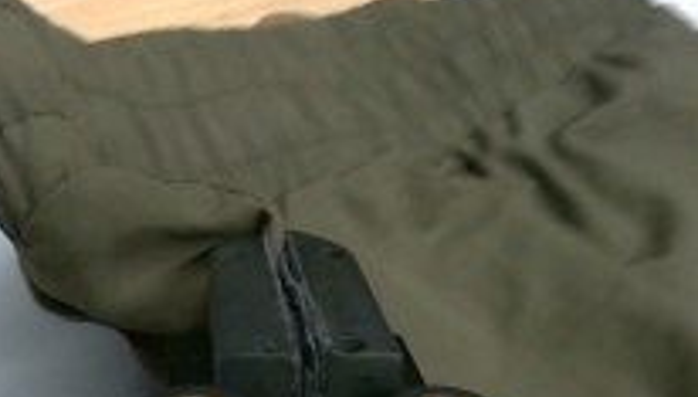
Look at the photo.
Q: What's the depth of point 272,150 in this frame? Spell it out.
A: nine inches
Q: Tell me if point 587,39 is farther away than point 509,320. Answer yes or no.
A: yes
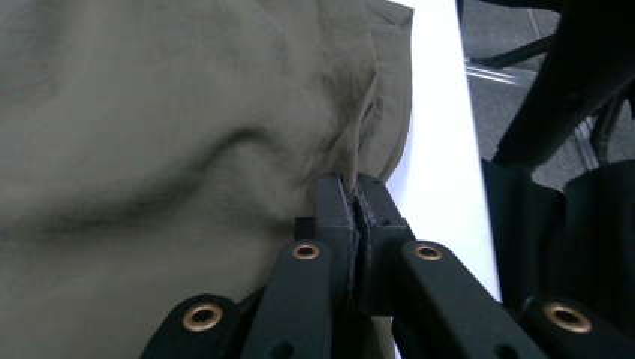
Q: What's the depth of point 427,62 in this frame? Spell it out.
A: seven inches
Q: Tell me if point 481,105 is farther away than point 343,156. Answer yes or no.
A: yes
